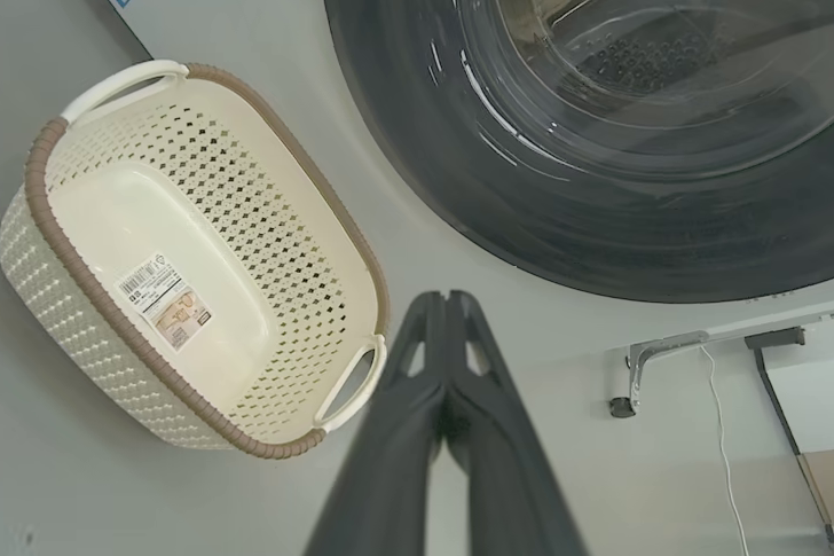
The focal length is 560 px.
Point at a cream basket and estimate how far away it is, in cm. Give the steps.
Position in the image: (89, 331)
Edge pixels: (66, 108), (333, 430)
Apparent size = sqrt((333 - 66)^2 + (430 - 108)^2) = 418 px
Real size: about 28.9 cm
Depth = focal length * real size / apparent size = 560 * 28.9 / 418 = 38.7 cm
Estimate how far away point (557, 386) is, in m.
1.115
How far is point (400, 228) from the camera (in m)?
0.557
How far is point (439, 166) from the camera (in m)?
0.459
